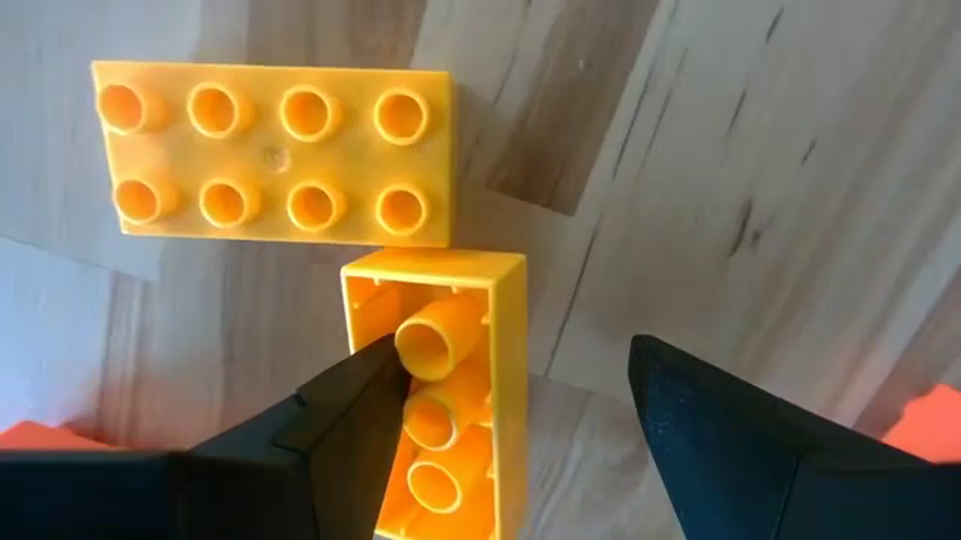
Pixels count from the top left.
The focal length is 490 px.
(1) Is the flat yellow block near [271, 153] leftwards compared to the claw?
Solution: Yep.
